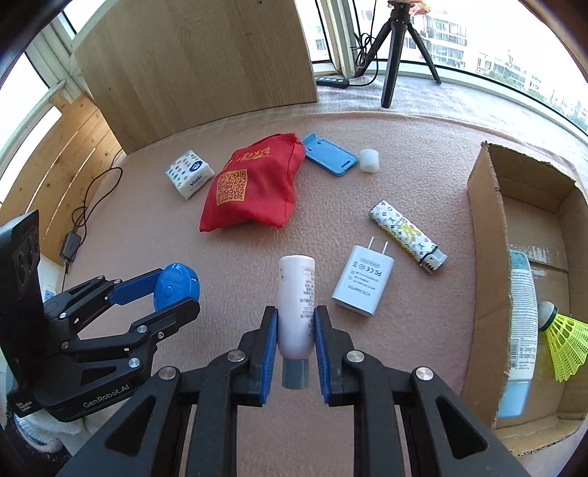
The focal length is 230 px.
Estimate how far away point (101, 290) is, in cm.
13.6
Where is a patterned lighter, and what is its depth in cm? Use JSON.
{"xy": [401, 229], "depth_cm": 18.4}
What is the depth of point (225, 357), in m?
0.077
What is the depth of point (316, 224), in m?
0.219
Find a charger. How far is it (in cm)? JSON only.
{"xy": [364, 277], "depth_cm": 16.4}
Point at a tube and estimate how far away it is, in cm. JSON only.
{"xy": [297, 269], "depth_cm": 11.7}
